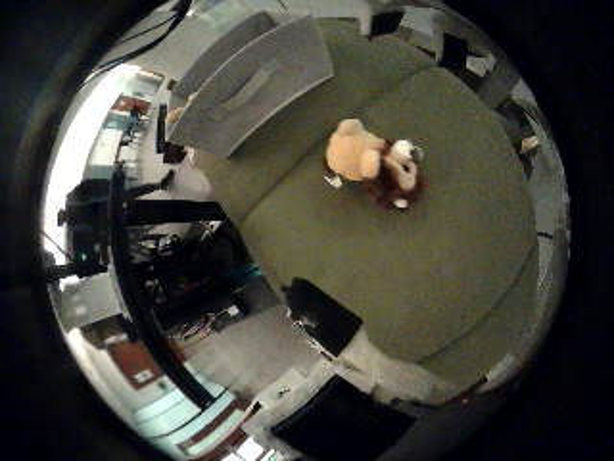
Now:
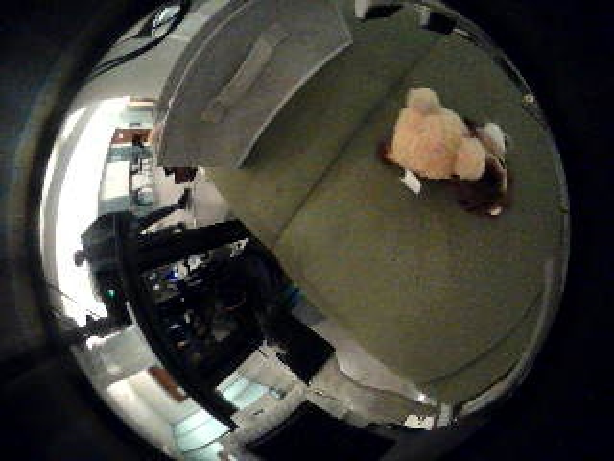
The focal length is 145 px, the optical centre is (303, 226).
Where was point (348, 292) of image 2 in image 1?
[292, 267]
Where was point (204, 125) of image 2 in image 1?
[209, 121]
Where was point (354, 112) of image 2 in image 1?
[316, 132]
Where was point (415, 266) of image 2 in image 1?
[343, 248]
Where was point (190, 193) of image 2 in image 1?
[174, 175]
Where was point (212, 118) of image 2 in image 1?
[216, 117]
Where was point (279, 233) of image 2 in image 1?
[246, 216]
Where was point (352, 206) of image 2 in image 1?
[301, 198]
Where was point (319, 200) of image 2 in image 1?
[280, 191]
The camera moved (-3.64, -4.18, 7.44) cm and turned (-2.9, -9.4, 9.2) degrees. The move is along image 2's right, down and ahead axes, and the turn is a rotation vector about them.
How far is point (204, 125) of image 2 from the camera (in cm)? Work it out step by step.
Match in image 1: (209, 121)
Lens distortion: too large to triangulate
Depth by eye ≈ 15.0 cm
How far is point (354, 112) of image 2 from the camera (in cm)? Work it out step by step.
Match in image 1: (316, 132)
Lens distortion: too large to triangulate
Depth by eye ≈ 16.2 cm
